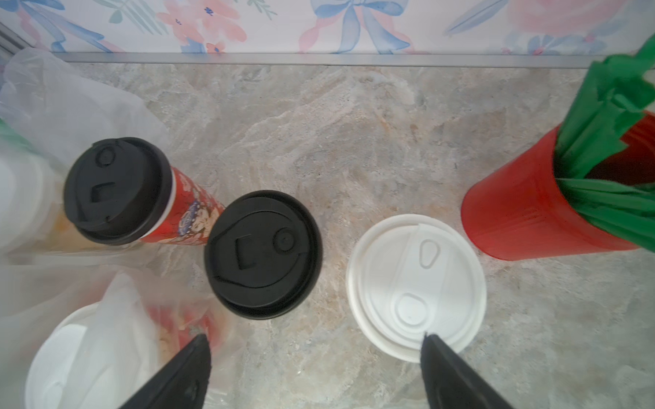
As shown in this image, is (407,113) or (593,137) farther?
(407,113)

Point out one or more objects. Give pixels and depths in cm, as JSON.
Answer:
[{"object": "black-lidded red printed cup", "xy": [263, 254], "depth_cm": 17.4}, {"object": "white-lidded cup", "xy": [414, 288], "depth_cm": 15.9}]

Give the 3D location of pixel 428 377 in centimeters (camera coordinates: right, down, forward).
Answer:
(3.6, 5.8, 8.9)

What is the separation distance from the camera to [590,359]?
290 millimetres

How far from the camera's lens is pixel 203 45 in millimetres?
460

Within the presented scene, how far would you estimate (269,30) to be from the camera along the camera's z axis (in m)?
0.417

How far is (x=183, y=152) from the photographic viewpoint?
0.407 metres

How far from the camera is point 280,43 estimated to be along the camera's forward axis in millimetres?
438

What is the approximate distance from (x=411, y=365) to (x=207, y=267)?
0.270m

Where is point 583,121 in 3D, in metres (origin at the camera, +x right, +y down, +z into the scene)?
(0.165, -0.050, 0.164)

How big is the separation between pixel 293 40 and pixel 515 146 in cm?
38.9

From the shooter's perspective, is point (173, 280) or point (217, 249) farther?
point (173, 280)

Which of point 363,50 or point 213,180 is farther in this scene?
point 363,50

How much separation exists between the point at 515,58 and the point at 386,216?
1.073ft

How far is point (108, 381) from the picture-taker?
6.54 inches

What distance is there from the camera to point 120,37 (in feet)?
1.513

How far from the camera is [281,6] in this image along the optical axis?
0.379m

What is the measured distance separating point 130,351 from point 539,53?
0.623 m
